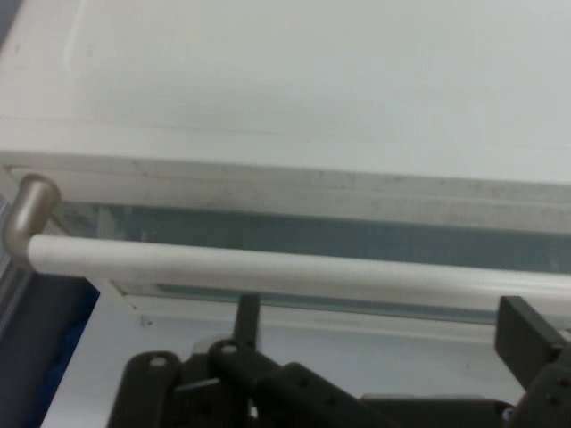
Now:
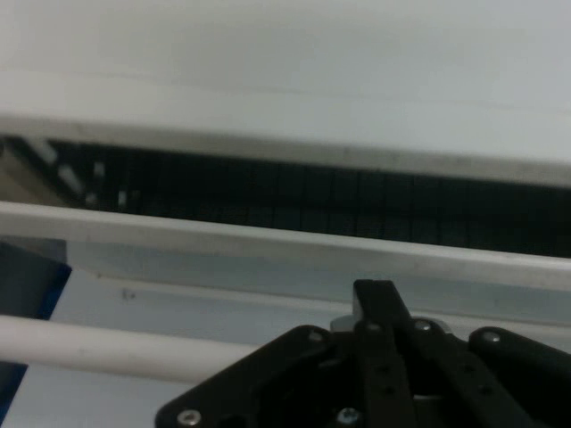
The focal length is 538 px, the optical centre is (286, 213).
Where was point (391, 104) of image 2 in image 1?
[350, 141]
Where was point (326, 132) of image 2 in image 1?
[306, 162]
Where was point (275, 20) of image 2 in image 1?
[267, 87]
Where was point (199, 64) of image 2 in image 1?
[214, 120]
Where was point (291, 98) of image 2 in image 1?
[280, 140]
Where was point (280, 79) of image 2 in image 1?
[272, 128]
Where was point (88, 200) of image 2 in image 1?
[120, 234]
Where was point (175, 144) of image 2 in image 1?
[199, 176]
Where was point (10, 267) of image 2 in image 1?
[38, 309]
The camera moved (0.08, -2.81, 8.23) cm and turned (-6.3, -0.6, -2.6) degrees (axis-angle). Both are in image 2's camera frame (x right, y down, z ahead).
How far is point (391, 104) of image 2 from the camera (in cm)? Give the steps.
Match in image 1: (350, 141)
Lens distortion: small
With the camera's turn undone = (350, 141) rotated by (6.3, 0.6, 2.6) degrees = (362, 83)
Disparity in x = 362 − 391 = -29 px
Pixels from centre = 362 − 286 = 76 px
Depth = (focal length × move right − pixels from centre × move ahead) / disparity = (538 × 0.08 − 76 × 8.23) / (-29) = (43.04 − 625.48) / (-29) = -582.44 / (-29) = 20.1 cm
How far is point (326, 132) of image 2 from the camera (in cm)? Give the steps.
Match in image 1: (306, 162)
Lens distortion: small
With the camera's turn undone = (306, 162) rotated by (6.3, 0.6, 2.6) degrees = (316, 103)
Disparity in y = 103 − 132 = -29 px
Pixels from centre = 103 − 213 = -110 px
Depth = (focal length × move down − pixels from centre × move ahead) / disparity = (538 × (-2.81) − (-110) × 8.23) / (-29) = (-1511.78 − (-905.3)) / (-29) = -606.48 / (-29) = 20.9 cm
